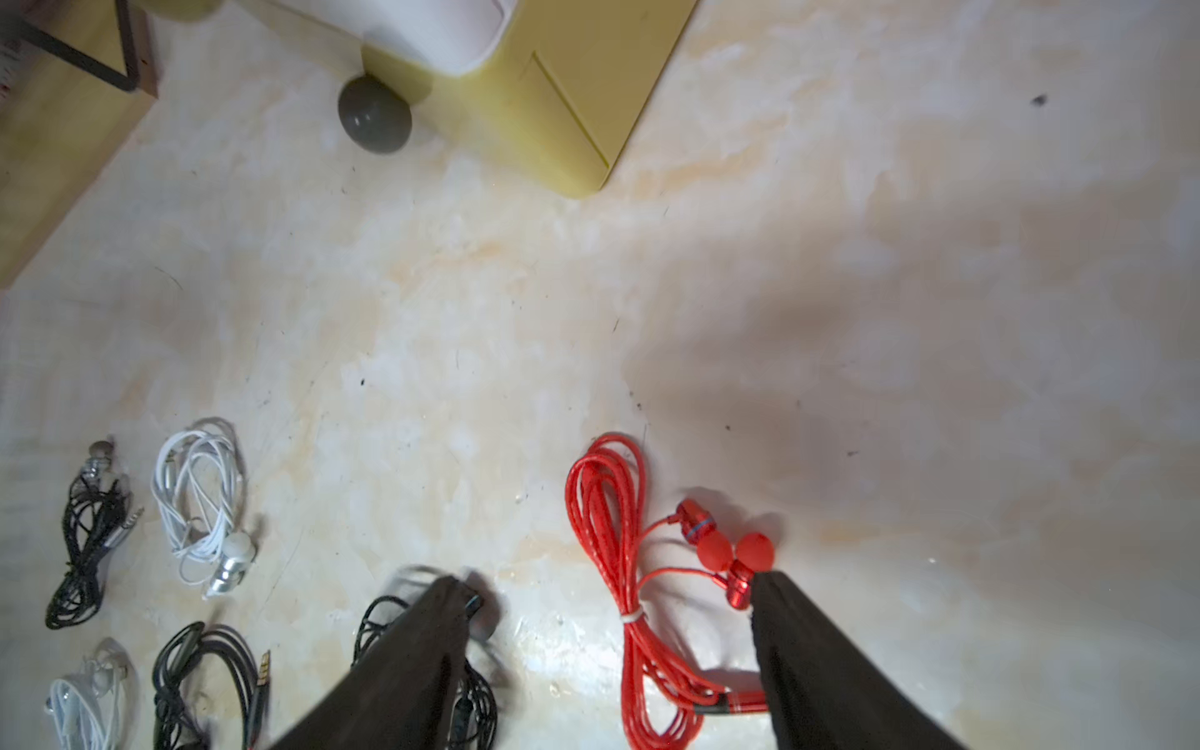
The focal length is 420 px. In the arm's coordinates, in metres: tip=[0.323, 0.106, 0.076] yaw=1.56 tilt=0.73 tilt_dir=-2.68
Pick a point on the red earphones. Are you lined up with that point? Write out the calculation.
Red earphones: at (604, 519)
Where the gripper would land, going straight down: (675, 544)
Error right in the picture ≈ -0.025 m
Error up in the picture ≈ 0.008 m
Picture right, in the arm's axes = (cos(yaw), sin(yaw)) = (cos(1.56), sin(1.56)) = (0.011, 1.000)
Picture up, in the arm's axes = (-sin(yaw), cos(yaw)) = (-1.000, 0.011)
Move = error right × picture right + error up × picture up = -0.025 × (0.011, 1.000) + 0.008 × (-1.000, 0.011) = (-0.008, -0.025) m
Target = tip + move = (0.323, 0.106) + (-0.008, -0.025) = (0.315, 0.081) m
Length of the move = √((-0.008)² + (-0.025)²) = 0.026 m
Lined up (within 0.02 m)? 0.026 ≥ 0.02, so no
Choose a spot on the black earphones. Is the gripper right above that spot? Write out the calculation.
Black earphones: at (482, 710)
Where the gripper would land, going straight down: (675, 544)
Error right in the picture ≈ -0.077 m
Error up in the picture ≈ -0.064 m
Picture right, in the arm's axes = (cos(yaw), sin(yaw)) = (cos(1.56), sin(1.56)) = (0.011, 1.000)
Picture up, in the arm's axes = (-sin(yaw), cos(yaw)) = (-1.000, 0.011)
Move = error right × picture right + error up × picture up = -0.077 × (0.011, 1.000) + (-0.064) × (-1.000, 0.011) = (0.063, -0.078) m
Target = tip + move = (0.323, 0.106) + (0.063, -0.078) = (0.386, 0.028) m
Length of the move = √(0.063² + (-0.078)²) = 0.100 m
Lined up (within 0.02 m)? 0.100 ≥ 0.02, so no
